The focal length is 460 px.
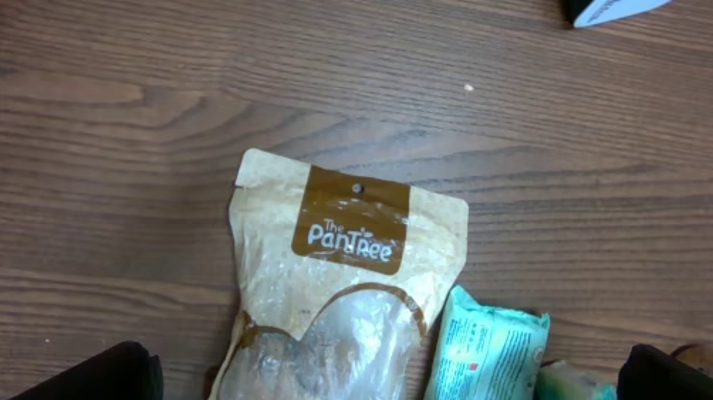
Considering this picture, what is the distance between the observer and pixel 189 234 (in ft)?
0.992

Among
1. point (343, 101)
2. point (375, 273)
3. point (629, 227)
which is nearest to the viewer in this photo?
point (375, 273)

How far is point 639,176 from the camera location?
34.5 centimetres

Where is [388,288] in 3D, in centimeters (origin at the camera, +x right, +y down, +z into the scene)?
(2.1, 5.6, 29.1)

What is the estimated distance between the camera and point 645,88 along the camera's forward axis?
1.137ft

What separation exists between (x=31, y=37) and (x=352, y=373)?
288 millimetres

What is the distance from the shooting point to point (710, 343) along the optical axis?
0.352 metres

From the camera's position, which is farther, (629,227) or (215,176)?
(629,227)

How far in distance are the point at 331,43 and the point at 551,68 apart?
163 mm

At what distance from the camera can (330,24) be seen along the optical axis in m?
0.317

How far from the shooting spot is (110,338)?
29.6 cm

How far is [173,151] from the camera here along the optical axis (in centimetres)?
30.2

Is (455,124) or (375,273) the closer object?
(375,273)

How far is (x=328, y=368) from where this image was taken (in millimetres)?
279

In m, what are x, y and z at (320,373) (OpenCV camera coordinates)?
(-0.022, 0.105, 0.278)

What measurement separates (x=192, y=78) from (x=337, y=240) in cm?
14.2

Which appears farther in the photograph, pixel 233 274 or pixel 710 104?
pixel 710 104

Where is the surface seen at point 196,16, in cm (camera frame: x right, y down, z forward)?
(-10.4, -12.0, 30.6)

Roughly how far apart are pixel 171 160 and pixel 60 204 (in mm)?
72

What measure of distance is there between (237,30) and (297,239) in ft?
0.475

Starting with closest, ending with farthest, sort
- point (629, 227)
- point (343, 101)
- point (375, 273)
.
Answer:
point (375, 273) → point (343, 101) → point (629, 227)

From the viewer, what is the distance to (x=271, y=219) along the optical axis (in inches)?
11.22

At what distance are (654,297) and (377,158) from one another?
242 millimetres
